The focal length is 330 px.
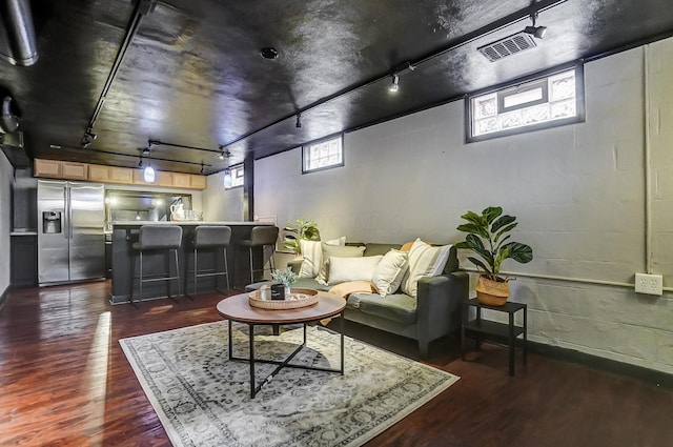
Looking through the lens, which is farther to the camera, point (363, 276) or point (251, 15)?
point (363, 276)

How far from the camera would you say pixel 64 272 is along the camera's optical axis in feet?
19.8

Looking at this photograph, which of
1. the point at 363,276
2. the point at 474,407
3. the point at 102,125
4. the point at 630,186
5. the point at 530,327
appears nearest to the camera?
the point at 474,407

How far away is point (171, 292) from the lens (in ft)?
16.4

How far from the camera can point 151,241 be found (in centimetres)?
445

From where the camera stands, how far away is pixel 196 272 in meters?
5.07

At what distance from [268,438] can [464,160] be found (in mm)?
2874

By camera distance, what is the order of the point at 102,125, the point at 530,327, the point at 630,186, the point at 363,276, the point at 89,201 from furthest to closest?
the point at 89,201 > the point at 102,125 > the point at 363,276 > the point at 530,327 > the point at 630,186

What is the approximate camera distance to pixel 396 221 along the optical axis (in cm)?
393

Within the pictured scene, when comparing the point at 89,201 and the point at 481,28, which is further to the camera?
the point at 89,201

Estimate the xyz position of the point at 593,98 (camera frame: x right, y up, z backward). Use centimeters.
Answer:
(198, 96, -255)

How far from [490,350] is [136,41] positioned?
143 inches

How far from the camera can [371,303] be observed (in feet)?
9.44

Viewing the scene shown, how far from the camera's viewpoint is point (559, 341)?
8.81 feet

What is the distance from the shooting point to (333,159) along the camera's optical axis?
4863 mm

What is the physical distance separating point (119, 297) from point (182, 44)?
3.70m

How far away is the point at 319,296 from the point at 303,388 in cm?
71

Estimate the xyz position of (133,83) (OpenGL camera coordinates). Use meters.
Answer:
(-1.85, 1.27, -3.03)

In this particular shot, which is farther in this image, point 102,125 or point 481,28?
point 102,125

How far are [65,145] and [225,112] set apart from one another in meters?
3.29

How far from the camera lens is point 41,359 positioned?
267 centimetres

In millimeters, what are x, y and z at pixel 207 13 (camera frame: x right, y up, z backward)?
(-787, 1286, -2029)

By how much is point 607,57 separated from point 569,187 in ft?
3.23
